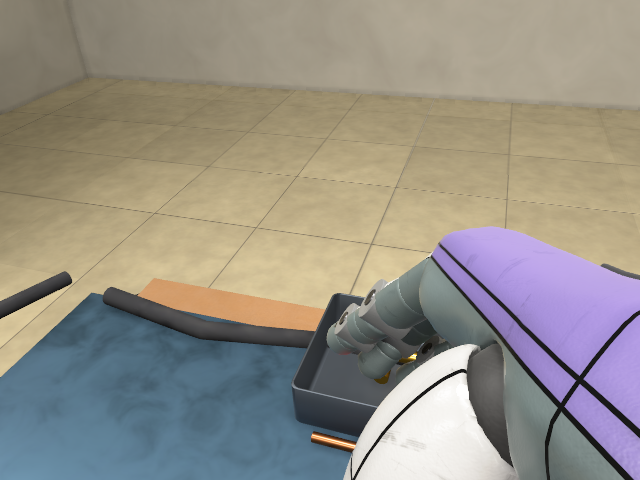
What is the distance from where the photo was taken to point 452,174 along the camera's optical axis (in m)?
3.050

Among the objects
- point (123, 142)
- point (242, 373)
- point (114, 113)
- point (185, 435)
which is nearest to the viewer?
point (185, 435)

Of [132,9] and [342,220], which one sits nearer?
[342,220]

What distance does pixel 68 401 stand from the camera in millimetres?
634

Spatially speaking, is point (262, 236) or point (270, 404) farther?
point (262, 236)

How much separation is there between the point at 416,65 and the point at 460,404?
4331 mm

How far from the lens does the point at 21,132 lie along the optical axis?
154.85 inches

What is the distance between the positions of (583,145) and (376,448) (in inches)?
145.29

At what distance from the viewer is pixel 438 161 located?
3206 millimetres

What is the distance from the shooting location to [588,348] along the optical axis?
6.8 cm

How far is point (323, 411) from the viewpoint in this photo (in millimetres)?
565

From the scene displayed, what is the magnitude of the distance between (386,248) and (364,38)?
235.6cm

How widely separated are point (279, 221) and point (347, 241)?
0.401 metres

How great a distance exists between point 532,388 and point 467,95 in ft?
14.297

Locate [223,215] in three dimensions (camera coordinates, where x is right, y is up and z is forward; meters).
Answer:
(-0.512, 0.130, 2.757)

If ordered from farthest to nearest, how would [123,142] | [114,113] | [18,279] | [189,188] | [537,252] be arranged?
[114,113], [123,142], [189,188], [18,279], [537,252]

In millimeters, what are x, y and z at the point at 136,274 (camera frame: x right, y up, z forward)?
(-829, -156, 2344)

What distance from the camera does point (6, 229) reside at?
8.948ft

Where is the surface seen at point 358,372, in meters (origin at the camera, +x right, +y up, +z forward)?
(0.048, -0.166, 0.650)

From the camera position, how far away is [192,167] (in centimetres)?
328.0

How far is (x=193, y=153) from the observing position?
136.43 inches

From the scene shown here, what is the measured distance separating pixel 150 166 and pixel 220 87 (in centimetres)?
165.8
